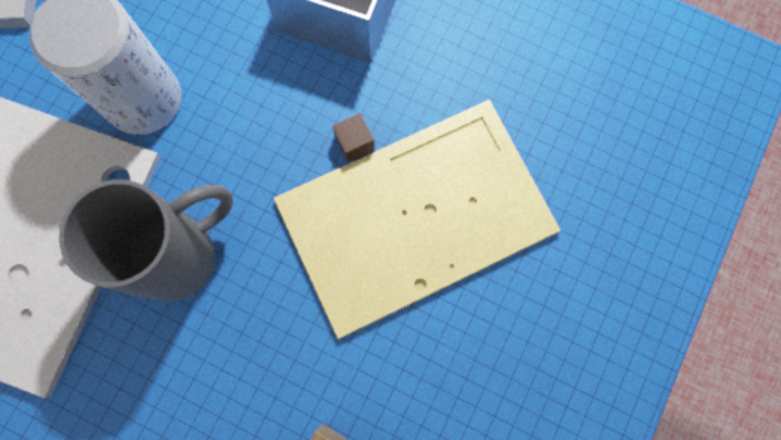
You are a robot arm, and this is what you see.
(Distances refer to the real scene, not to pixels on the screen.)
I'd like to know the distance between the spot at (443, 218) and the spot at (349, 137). around 10 cm
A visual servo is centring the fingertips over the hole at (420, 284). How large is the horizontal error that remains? around 9 cm
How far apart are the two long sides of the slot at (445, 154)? around 3 cm
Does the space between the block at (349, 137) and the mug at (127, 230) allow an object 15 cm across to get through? no
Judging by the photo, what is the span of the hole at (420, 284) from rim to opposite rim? around 1 cm
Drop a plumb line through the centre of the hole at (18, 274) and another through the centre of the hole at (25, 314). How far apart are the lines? around 3 cm
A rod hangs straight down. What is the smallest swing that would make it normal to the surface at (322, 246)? around 0 deg
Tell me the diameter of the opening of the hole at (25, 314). around 1 cm
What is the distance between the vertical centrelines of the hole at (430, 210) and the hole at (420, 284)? around 6 cm
